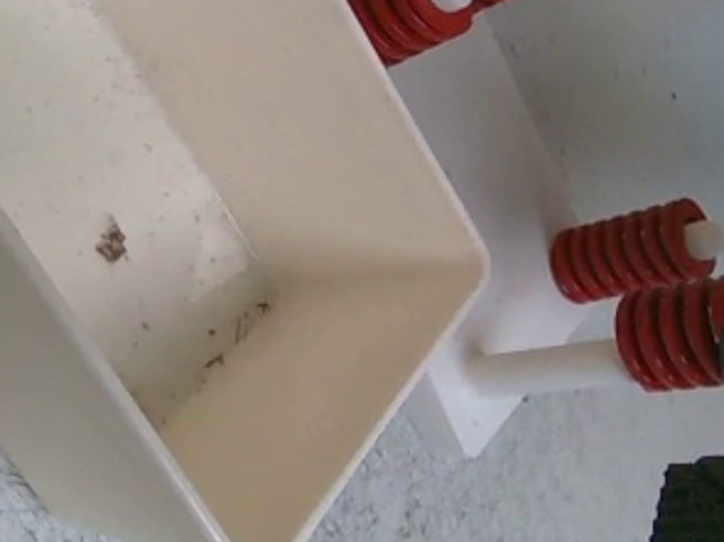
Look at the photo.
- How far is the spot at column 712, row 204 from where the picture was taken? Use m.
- 0.526 meters
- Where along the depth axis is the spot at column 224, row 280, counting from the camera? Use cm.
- 27.2 centimeters
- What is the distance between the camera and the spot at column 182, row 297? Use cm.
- 26.0 centimeters
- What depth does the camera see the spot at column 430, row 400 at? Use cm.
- 31.5 centimeters
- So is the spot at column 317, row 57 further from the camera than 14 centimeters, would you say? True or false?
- True
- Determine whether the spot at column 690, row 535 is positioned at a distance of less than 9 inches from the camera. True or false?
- True
